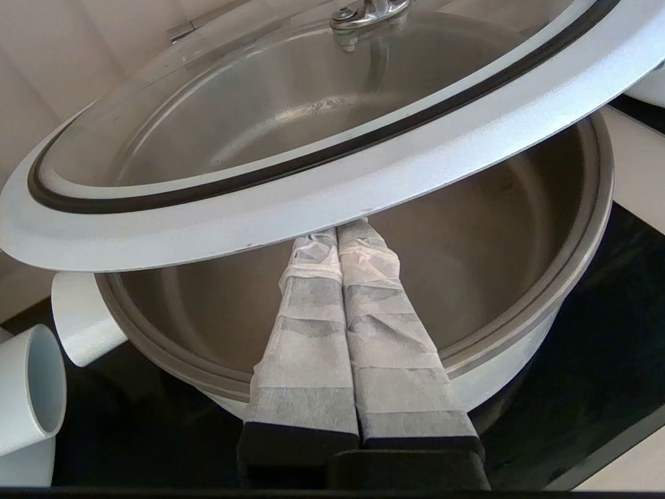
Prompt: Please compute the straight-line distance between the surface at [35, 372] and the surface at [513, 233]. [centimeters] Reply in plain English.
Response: I'd say 32.6 cm.

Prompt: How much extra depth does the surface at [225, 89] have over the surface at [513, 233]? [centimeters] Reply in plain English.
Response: It's 5.5 cm deeper.

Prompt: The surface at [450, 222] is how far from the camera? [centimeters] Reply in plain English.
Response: Its depth is about 35.7 cm.

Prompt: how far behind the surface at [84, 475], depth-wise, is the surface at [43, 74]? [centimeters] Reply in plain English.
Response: Depth difference is 7.7 cm.

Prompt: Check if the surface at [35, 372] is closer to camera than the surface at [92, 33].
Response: Yes

